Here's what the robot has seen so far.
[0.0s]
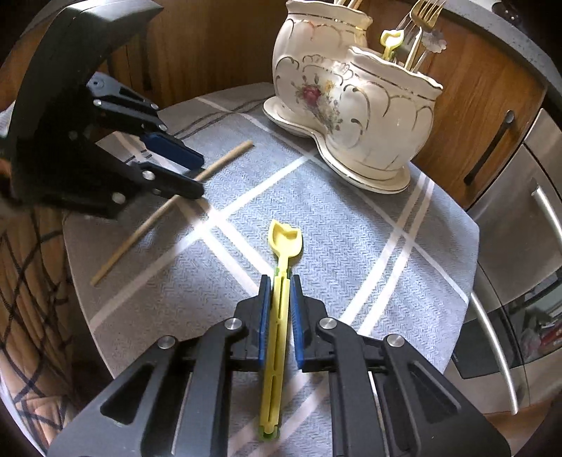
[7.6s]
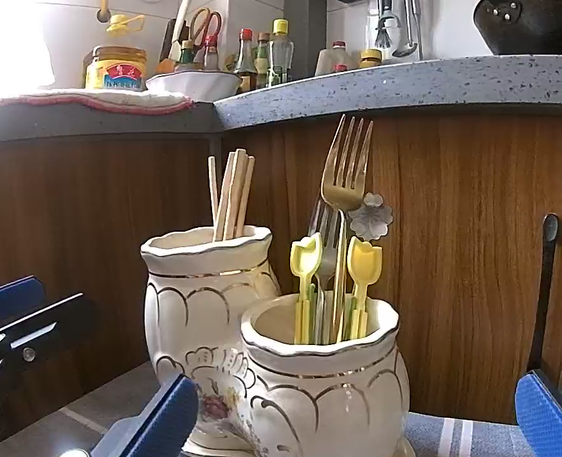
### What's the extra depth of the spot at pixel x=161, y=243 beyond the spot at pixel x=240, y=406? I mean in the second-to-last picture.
The difference in camera distance, the spot at pixel x=161, y=243 minus the spot at pixel x=240, y=406, is 49 mm.

